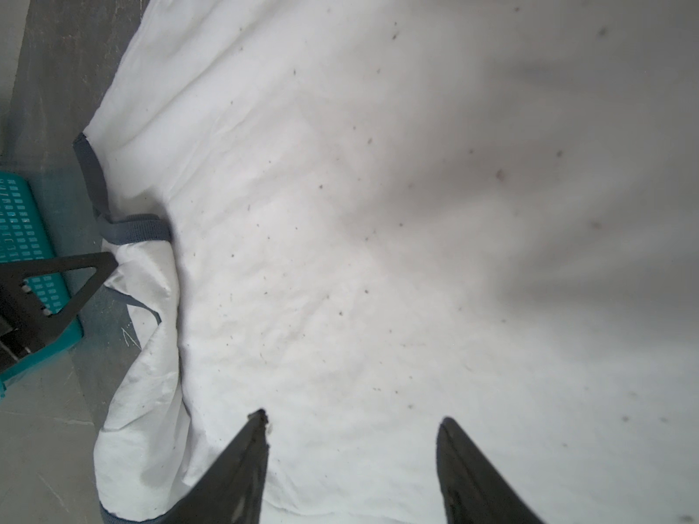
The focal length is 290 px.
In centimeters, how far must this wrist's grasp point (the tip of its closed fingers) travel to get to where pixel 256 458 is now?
3.2

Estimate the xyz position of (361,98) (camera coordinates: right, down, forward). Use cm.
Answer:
(0.6, -7.4, 14.3)

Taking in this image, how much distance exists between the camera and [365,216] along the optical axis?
154 mm

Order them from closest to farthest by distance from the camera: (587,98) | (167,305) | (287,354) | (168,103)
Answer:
1. (587,98)
2. (287,354)
3. (168,103)
4. (167,305)

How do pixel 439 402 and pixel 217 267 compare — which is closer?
pixel 439 402

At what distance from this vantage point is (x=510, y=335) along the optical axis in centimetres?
12.6

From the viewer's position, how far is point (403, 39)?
127mm

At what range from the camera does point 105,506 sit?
1.056 feet

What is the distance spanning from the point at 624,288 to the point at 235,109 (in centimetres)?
21.7

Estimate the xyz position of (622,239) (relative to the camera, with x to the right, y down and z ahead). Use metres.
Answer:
(0.095, -0.007, 0.099)

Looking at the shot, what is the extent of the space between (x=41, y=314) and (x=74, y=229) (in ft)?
0.85

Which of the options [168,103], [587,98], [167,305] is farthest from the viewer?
[167,305]

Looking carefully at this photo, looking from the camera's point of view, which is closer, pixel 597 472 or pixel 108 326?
pixel 597 472

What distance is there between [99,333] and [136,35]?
409 mm

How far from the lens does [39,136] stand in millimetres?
436

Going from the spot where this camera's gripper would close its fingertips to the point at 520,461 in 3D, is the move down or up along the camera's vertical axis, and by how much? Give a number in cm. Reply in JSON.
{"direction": "down", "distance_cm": 3.6}

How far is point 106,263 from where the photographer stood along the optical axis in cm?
26.9

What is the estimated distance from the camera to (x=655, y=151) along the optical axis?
0.09 m

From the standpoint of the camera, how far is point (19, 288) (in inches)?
8.91

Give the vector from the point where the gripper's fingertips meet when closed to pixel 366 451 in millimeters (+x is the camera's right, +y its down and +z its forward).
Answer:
(7, 62, 93)

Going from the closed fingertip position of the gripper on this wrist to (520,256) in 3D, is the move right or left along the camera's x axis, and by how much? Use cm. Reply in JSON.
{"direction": "right", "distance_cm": 6.6}

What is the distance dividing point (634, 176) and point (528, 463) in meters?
0.12

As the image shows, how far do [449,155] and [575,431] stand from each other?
12.0cm

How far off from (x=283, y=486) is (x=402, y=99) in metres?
0.28

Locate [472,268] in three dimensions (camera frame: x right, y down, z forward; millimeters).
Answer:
(55, 3, 129)

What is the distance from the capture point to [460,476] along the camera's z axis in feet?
0.24

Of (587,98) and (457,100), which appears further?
(457,100)
